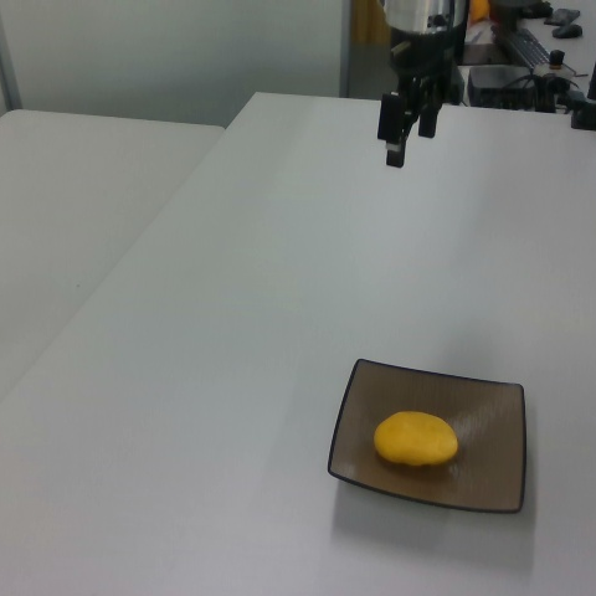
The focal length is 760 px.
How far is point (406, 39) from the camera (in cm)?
88.3
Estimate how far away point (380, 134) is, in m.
0.925
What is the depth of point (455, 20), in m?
0.857
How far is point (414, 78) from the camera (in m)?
0.899
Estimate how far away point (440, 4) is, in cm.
83.7
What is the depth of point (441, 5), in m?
0.838
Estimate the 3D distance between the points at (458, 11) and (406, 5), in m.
0.061
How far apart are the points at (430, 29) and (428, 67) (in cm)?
4.8
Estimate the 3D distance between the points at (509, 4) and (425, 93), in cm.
17.1
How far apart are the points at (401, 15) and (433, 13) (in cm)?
3.6
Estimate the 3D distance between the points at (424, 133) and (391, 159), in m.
0.098
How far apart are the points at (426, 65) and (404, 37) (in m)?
0.041
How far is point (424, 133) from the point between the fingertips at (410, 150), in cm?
4.4
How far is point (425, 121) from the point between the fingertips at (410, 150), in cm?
5.0
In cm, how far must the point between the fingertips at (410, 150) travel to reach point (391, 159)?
5.5
